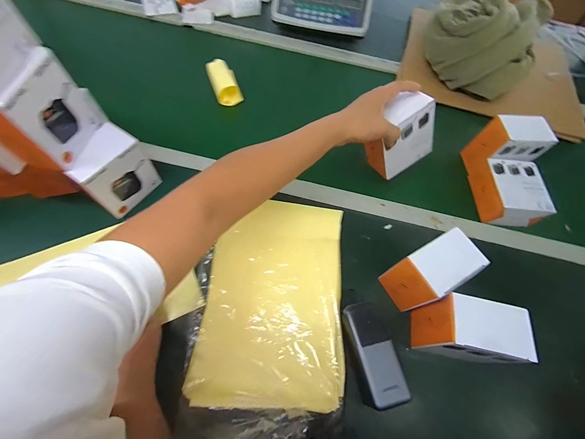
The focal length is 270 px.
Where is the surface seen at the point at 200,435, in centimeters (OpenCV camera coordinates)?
(-11.0, 25.8, 32.7)

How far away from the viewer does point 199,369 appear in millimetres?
368

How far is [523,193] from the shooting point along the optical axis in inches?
19.98

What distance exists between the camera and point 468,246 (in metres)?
0.384

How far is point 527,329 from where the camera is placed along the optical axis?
0.337 m

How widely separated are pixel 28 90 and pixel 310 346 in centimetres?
46.7

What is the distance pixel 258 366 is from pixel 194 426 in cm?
9.7

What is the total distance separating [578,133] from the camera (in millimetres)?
655

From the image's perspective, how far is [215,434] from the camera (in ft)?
1.080

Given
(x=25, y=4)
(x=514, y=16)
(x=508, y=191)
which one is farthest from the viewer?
(x=25, y=4)

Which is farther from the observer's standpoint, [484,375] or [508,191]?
[484,375]

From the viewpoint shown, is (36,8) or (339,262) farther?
(36,8)

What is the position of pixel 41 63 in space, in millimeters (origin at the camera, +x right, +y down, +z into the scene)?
(-291, -180, 318)

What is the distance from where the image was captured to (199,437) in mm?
327

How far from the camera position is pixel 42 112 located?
0.328 metres

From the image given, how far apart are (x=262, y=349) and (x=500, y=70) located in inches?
29.59

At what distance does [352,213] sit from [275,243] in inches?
6.21

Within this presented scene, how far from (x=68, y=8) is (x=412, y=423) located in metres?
1.351

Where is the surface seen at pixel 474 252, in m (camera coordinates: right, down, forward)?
(0.250, 0.046, 0.379)

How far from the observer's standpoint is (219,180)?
302 mm

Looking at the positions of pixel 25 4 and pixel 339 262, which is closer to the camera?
pixel 339 262

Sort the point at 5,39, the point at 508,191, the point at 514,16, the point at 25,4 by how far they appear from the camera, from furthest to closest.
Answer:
the point at 25,4, the point at 514,16, the point at 508,191, the point at 5,39

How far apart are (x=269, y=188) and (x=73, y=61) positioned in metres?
0.797
